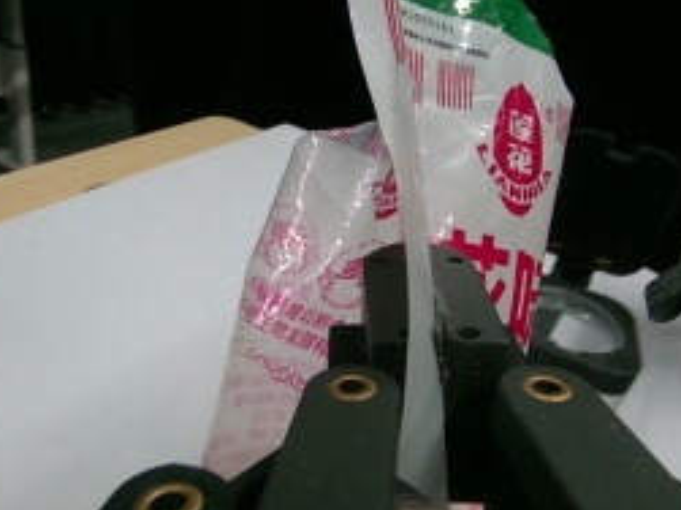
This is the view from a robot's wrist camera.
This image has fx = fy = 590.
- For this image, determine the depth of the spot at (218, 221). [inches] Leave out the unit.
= 19.2
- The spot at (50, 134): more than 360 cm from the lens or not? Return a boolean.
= False
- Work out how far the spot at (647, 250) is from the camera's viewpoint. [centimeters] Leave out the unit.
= 32.9
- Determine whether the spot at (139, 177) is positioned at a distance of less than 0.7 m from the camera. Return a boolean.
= True
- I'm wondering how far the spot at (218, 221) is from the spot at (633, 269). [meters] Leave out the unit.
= 0.312
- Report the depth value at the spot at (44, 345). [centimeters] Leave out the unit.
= 33.6
